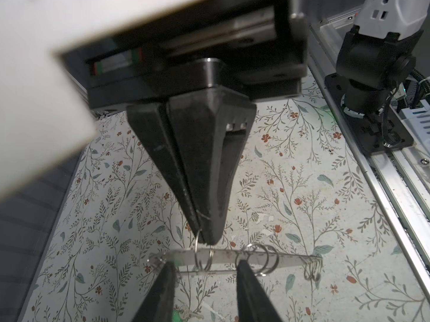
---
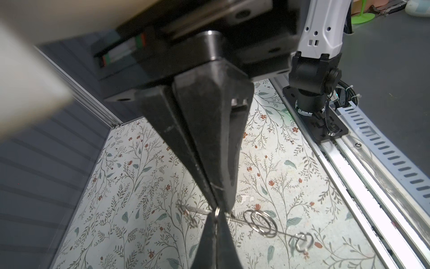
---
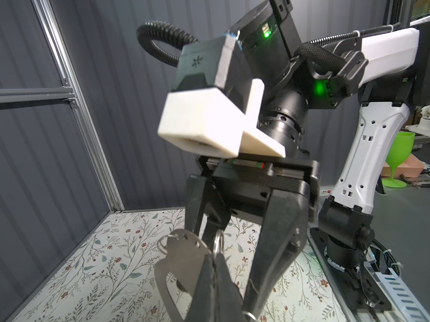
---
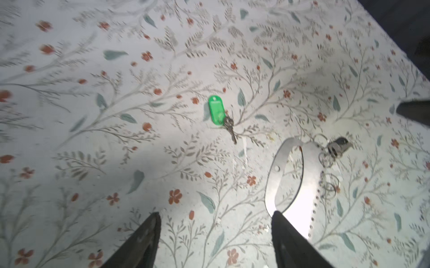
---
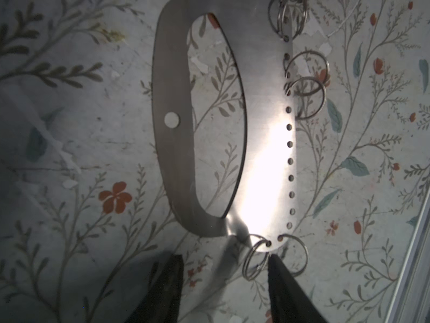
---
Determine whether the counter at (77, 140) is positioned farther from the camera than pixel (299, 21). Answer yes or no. no
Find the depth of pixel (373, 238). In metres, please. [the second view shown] ~0.236 m
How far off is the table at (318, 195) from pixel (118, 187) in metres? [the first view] ~0.455 m
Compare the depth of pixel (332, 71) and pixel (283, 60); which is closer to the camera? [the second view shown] pixel (283, 60)
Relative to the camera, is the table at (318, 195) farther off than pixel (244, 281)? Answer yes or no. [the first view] yes
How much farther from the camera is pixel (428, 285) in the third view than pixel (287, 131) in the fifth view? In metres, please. 0.241 m
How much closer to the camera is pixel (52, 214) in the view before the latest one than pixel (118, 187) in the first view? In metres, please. 0.347 m
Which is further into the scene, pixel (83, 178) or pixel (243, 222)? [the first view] pixel (83, 178)
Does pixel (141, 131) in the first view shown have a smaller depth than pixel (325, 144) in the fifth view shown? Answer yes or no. yes
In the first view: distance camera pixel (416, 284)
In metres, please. ~0.263 m
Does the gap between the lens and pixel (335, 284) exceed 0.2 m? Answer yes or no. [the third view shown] yes
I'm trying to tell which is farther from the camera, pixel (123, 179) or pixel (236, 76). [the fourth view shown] pixel (236, 76)
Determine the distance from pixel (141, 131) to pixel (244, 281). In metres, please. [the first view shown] ~0.073 m
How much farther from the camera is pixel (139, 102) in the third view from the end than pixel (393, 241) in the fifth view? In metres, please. 0.497 m
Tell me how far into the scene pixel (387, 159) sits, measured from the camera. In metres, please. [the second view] ~0.284 m
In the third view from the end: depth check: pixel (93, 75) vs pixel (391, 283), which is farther pixel (93, 75)
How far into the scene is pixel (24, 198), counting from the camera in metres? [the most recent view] ~0.082 m
